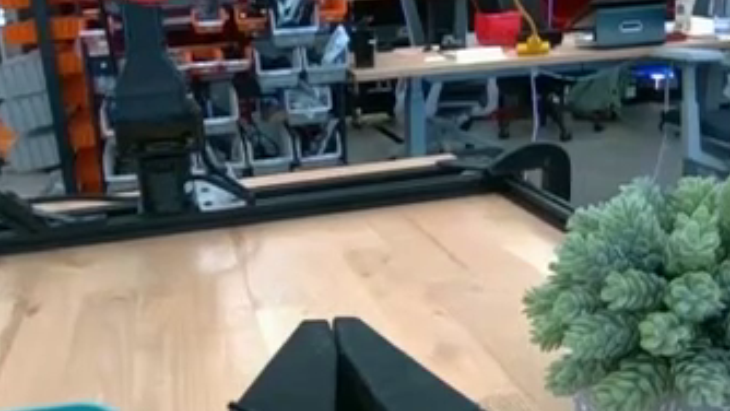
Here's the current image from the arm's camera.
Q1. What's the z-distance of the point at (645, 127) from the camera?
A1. about 424.7 cm

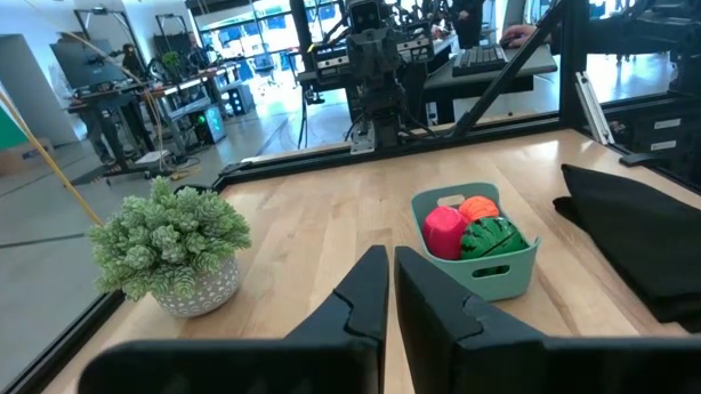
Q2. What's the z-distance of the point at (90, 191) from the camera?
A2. about 396.6 cm

